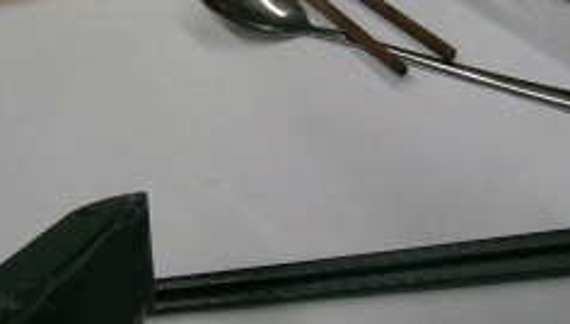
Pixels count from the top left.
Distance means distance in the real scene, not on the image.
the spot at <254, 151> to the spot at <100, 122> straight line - 6.0 cm
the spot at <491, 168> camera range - 15.6 cm
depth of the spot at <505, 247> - 13.6 cm
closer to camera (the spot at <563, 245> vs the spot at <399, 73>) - the spot at <563, 245>
